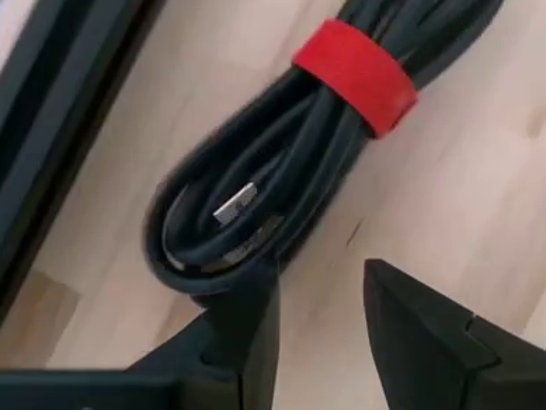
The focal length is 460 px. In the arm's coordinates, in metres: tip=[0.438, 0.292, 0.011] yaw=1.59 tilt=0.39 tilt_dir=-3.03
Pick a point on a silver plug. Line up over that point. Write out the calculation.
Silver plug: pixel (237, 205)
Going straight down, the gripper lands at: (323, 278)
Gap right in the picture: about -0.021 m
Gap up in the picture: about 0.018 m
Picture right, in the arm's axes = (cos(yaw), sin(yaw)) = (cos(1.59), sin(1.59)) = (-0.019, 1.000)
Picture up, in the arm's axes = (-sin(yaw), cos(yaw)) = (-1.000, -0.019)
Move = gap right * picture right + gap up * picture up = -0.021 * (-0.019, 1.000) + 0.018 * (-1.000, -0.019) = (-0.018, -0.021) m
New position = tip + move = (0.438, 0.292) + (-0.018, -0.021) = (0.420, 0.271) m
Length of the move = sqrt((-0.018)^2 + (-0.021)^2) = 0.028 m
Lined up already (within 0.02 m)? 0.028 >= 0.02, so no
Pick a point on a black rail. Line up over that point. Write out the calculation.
Black rail: pixel (41, 129)
Going straight down, the gripper lands at: (323, 278)
Gap right in the picture: about -0.063 m
Gap up in the picture: about 0.035 m
Picture right, in the arm's axes = (cos(yaw), sin(yaw)) = (cos(1.59), sin(1.59)) = (-0.019, 1.000)
Picture up, in the arm's axes = (-sin(yaw), cos(yaw)) = (-1.000, -0.019)
Move = gap right * picture right + gap up * picture up = -0.063 * (-0.019, 1.000) + 0.035 * (-1.000, -0.019) = (-0.034, -0.064) m
New position = tip + move = (0.438, 0.292) + (-0.034, -0.064) = (0.404, 0.228) m
Length of the move = sqrt((-0.034)^2 + (-0.064)^2) = 0.072 m
Lined up already (within 0.02 m)? 0.072 >= 0.02, so no
